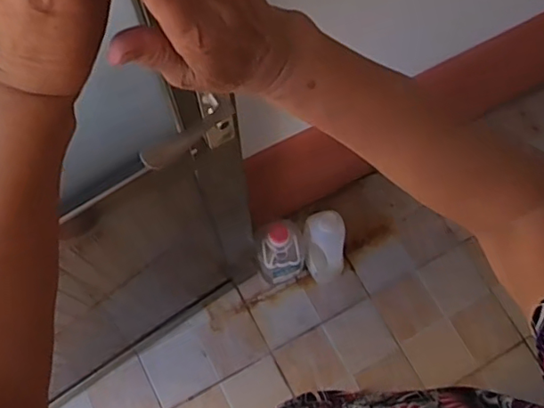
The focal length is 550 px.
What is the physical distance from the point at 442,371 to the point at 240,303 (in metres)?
0.580

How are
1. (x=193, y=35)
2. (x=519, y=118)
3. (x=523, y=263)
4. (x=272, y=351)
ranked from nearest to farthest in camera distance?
(x=193, y=35)
(x=523, y=263)
(x=272, y=351)
(x=519, y=118)

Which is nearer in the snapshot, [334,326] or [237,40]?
[237,40]

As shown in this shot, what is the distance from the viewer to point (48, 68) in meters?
0.284

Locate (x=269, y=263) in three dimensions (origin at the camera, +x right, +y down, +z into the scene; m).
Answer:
(-0.006, 0.139, 1.297)

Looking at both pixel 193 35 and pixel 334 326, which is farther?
pixel 334 326

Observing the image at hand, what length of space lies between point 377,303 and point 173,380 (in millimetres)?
582

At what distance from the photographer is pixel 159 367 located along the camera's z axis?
4.715 feet

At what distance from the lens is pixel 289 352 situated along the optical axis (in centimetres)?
145.3

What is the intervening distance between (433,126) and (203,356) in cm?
119.4

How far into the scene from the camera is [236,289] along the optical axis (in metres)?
1.492

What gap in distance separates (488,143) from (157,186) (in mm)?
1209

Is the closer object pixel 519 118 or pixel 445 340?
pixel 445 340

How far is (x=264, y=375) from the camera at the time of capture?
4.710ft

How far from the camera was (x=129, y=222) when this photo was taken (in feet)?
4.986

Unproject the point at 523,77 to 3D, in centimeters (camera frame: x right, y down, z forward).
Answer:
(75.3, -37.8, 163.4)

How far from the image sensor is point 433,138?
38.4cm

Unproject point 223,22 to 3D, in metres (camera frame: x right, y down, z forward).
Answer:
(-0.025, -0.096, 0.293)

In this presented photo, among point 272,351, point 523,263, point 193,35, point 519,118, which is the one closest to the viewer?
point 193,35

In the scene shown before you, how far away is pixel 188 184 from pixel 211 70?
1198mm

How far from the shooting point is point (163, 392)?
4.650 feet

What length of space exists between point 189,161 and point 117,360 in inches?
21.48

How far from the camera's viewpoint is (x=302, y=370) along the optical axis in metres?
1.438
